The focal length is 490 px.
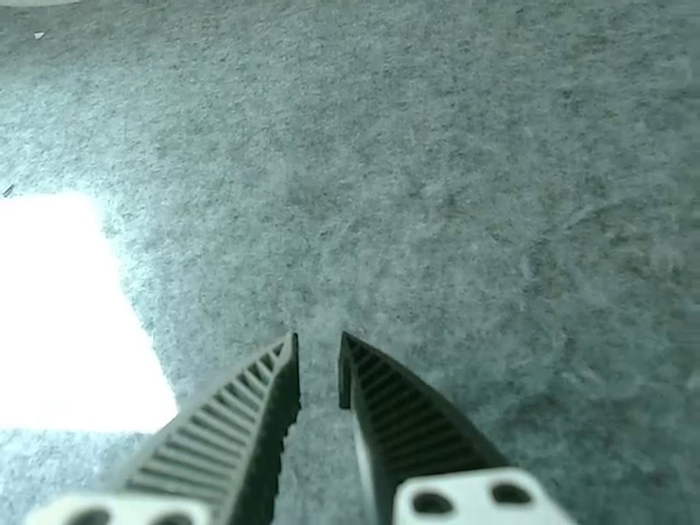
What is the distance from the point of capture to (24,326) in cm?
21.8

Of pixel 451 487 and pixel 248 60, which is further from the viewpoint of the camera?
pixel 248 60

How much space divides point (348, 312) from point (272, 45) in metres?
0.170

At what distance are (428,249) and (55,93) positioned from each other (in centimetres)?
25.7

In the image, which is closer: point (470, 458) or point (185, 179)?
point (470, 458)

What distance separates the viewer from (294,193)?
0.219 metres

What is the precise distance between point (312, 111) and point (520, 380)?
157mm

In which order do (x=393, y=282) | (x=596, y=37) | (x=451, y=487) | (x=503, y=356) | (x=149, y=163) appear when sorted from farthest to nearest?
1. (x=149, y=163)
2. (x=596, y=37)
3. (x=393, y=282)
4. (x=503, y=356)
5. (x=451, y=487)

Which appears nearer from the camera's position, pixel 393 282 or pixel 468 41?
pixel 393 282

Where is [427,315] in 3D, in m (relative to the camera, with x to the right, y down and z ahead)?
(0.029, 0.018, 0.178)

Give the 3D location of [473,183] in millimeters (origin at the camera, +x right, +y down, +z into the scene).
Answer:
(51, -33, 200)

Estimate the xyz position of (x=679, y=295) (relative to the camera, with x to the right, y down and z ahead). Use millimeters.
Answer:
(108, 10, 162)

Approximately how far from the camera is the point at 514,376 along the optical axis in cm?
16.2

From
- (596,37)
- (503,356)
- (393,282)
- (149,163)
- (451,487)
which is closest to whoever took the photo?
(451,487)

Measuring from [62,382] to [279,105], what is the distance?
0.158m

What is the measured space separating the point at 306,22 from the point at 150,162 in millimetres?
116

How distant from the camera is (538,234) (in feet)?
0.599

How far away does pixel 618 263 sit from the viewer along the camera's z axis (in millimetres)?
171

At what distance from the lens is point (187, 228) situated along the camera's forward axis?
0.225 m

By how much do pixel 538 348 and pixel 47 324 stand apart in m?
0.201

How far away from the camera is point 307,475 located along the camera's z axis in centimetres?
16.2

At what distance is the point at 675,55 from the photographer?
0.207 metres

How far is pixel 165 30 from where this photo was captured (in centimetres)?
30.7
